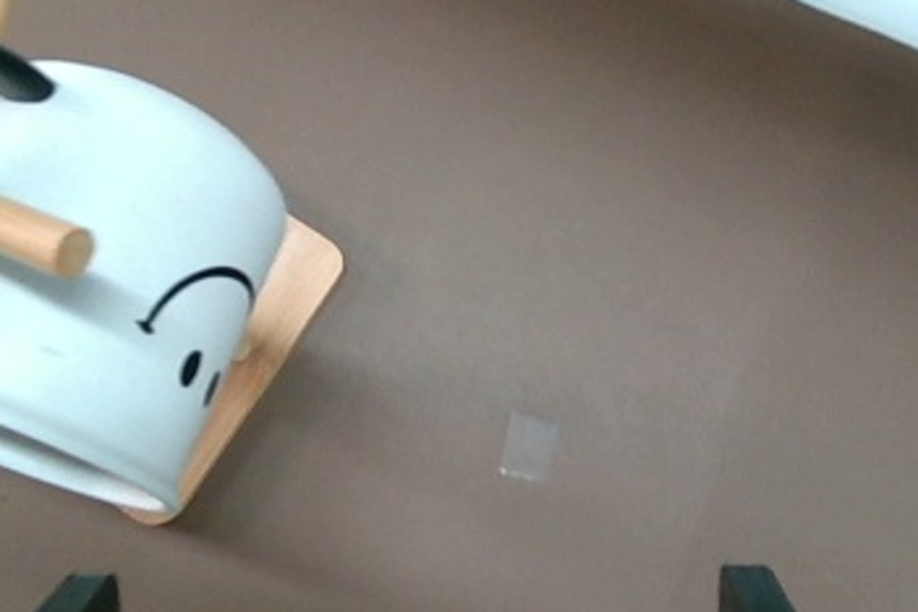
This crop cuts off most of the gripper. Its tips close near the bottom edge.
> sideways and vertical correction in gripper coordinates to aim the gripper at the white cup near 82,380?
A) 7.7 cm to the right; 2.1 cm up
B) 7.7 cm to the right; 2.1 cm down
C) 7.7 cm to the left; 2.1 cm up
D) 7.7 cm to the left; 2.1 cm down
C) 7.7 cm to the left; 2.1 cm up
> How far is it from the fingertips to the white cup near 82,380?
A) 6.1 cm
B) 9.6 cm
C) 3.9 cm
B) 9.6 cm
